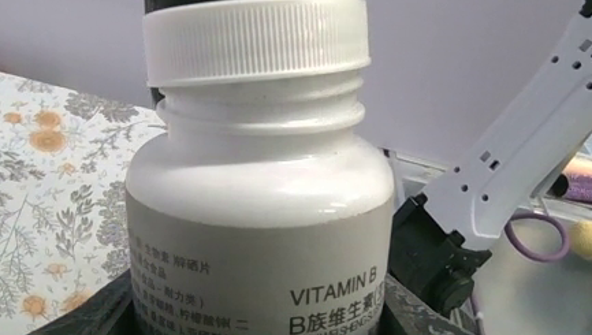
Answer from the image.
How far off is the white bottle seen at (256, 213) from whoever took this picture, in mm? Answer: 91 millimeters
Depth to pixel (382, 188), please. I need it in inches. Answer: 4.0 inches
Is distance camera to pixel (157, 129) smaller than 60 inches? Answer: yes
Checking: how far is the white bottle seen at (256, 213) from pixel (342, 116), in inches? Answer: 0.9 inches
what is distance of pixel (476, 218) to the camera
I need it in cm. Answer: 48.0 centimeters
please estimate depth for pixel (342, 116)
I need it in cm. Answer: 9.8 centimeters
